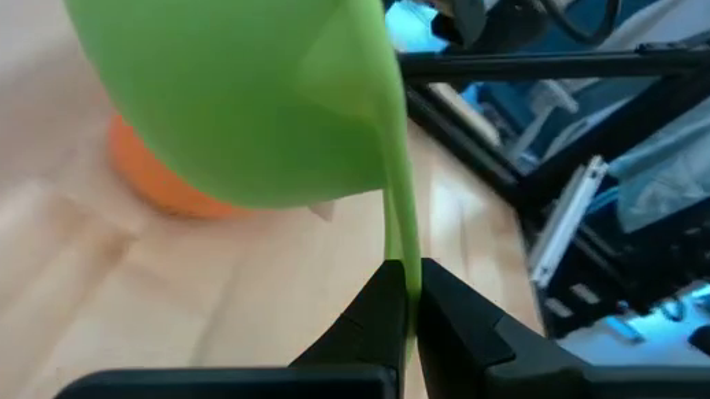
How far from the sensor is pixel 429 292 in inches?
3.36

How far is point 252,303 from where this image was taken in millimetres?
207

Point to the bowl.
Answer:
[233,74]

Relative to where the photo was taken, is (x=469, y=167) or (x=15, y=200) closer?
(x=15, y=200)

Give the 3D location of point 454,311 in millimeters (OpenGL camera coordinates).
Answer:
(17, -19, -75)

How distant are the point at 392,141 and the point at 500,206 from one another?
441mm

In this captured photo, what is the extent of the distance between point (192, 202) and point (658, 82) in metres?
0.46

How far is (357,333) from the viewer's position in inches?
2.66

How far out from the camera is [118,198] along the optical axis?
7.55 inches

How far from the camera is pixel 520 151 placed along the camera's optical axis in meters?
2.15

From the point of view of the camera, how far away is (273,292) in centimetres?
21.8

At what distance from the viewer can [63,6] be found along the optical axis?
0.758 feet

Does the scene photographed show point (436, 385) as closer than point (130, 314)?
Yes

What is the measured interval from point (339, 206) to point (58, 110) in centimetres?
16.1

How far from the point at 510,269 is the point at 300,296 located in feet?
0.84

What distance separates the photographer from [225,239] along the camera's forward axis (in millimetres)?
217

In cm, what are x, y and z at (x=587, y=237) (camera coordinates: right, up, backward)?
(29.9, -4.9, -56.0)
